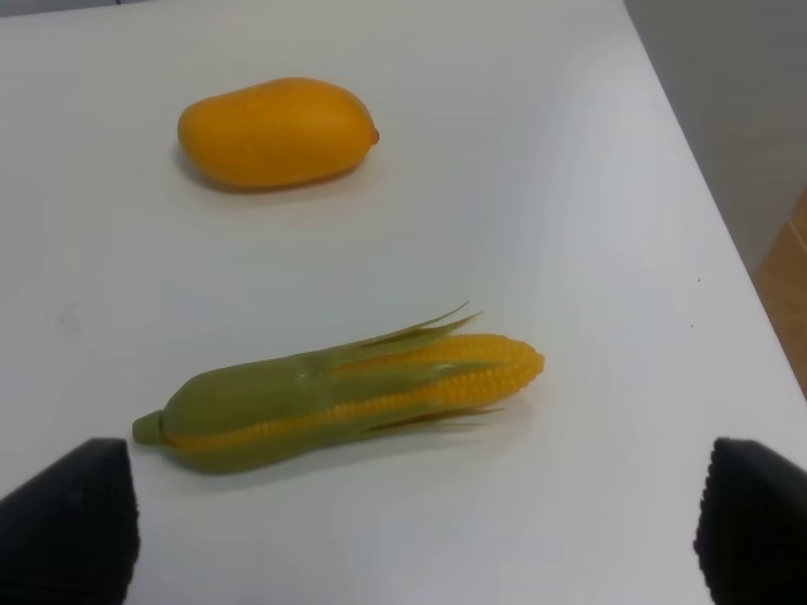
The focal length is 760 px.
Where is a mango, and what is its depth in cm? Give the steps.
Position in the image: (278, 131)
Opposite edges: (183, 152), (371, 118)
Apparent size = sqrt((371 - 183)^2 + (152 - 118)^2) = 191 px
Actual size: about 11.7 cm
Depth = focal length * actual size / apparent size = 760 * 11.7 / 191 = 46.6 cm
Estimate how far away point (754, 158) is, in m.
0.981
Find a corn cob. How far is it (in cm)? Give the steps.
Position in the image: (341, 396)
Opposite edges: (137, 443), (531, 347)
Apparent size = sqrt((531 - 137)^2 + (443 - 347)^2) = 406 px
Actual size: about 20.1 cm
Depth = focal length * actual size / apparent size = 760 * 20.1 / 406 = 37.6 cm
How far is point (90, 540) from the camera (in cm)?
10.3
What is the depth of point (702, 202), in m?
0.472
